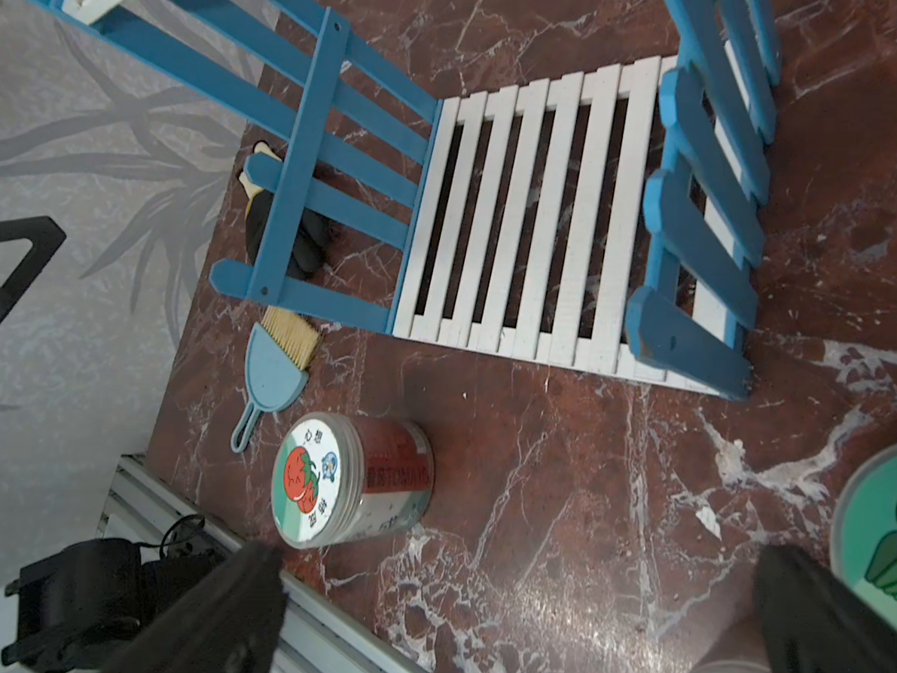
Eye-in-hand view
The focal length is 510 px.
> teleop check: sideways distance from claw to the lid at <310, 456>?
148 millimetres left
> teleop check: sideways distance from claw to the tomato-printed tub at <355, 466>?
111 millimetres left
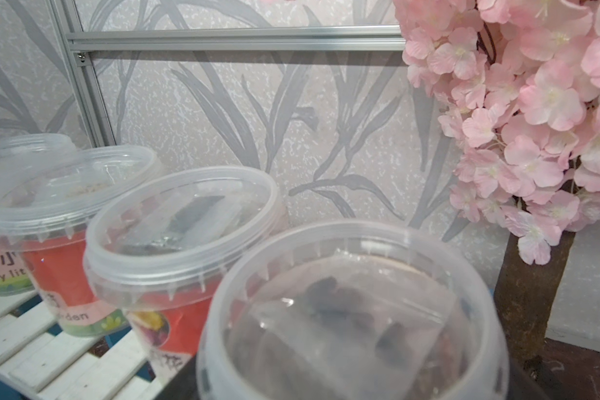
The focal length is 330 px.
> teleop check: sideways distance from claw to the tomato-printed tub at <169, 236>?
64 millimetres left
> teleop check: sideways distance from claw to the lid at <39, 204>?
130 millimetres left
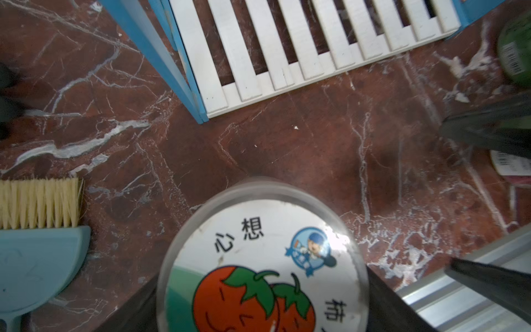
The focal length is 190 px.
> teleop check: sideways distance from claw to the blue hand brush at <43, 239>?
182 millimetres left
